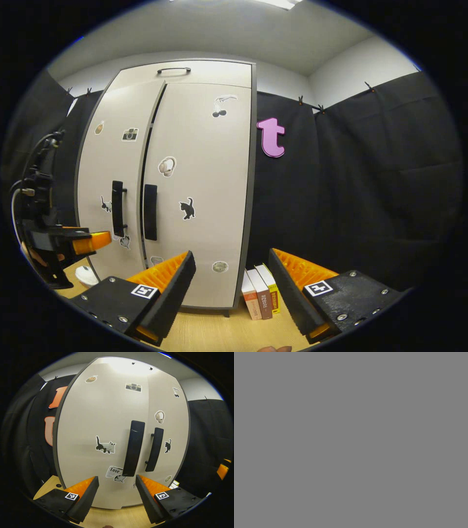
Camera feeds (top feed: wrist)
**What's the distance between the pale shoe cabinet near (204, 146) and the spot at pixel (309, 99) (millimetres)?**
1933 millimetres

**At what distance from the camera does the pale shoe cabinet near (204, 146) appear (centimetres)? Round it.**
34 centimetres

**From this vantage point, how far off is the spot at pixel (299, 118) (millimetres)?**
925 millimetres

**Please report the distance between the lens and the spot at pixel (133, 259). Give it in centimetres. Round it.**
27 centimetres

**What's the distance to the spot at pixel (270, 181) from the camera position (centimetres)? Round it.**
83 centimetres

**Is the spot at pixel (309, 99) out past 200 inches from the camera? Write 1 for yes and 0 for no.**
0

